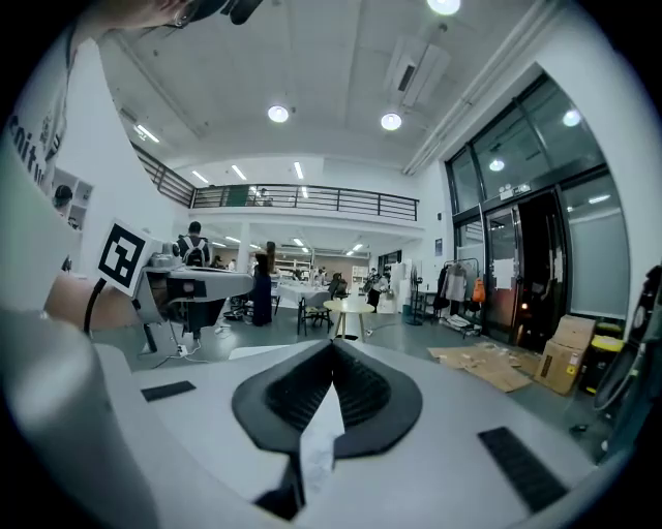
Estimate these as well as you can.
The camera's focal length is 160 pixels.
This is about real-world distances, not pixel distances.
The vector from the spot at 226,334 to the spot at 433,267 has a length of 5.21 m.
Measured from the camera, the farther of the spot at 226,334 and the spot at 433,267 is the spot at 433,267.
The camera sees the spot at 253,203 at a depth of 4.75 m.
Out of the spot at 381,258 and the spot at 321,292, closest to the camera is the spot at 321,292.
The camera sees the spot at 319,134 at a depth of 4.21 m.
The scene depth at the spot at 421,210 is 4.71 m.
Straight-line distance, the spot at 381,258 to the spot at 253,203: 5.20 m.
